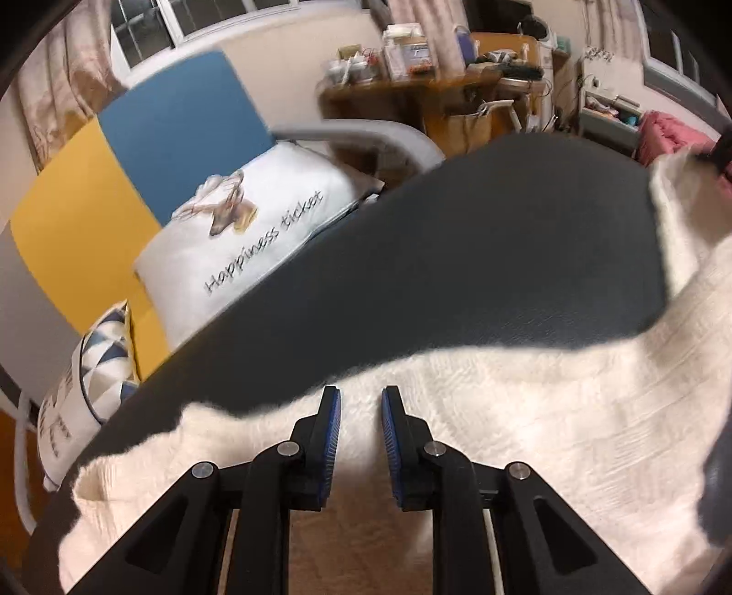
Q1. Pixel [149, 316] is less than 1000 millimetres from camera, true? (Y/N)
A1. Y

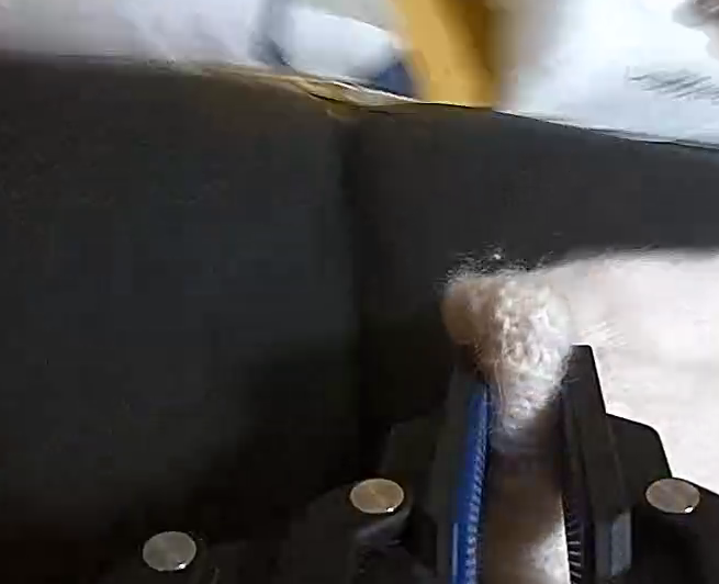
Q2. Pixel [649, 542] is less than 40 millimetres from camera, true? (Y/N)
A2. N

